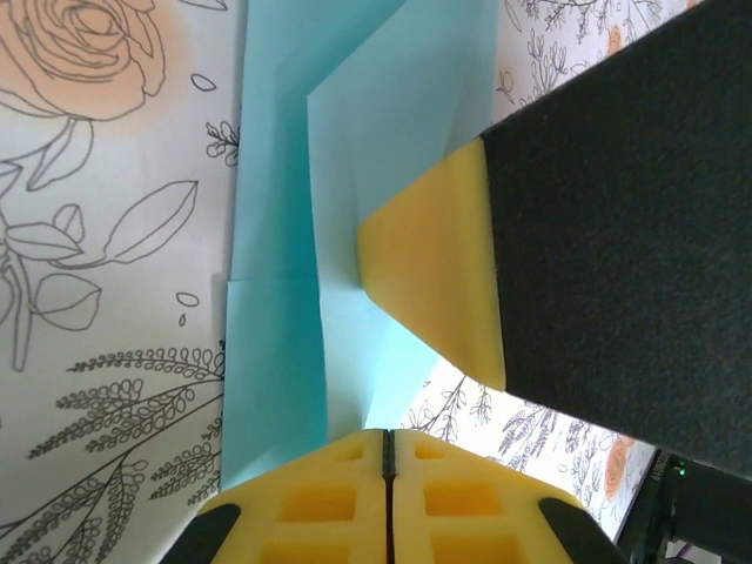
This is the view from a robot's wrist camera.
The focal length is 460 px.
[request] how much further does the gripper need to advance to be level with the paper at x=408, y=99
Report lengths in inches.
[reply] 2.6 in.
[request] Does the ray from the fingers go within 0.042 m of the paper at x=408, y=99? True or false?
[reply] False.
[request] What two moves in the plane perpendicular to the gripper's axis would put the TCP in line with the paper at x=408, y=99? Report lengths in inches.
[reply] Right by 0.2 in; up by 2.5 in.
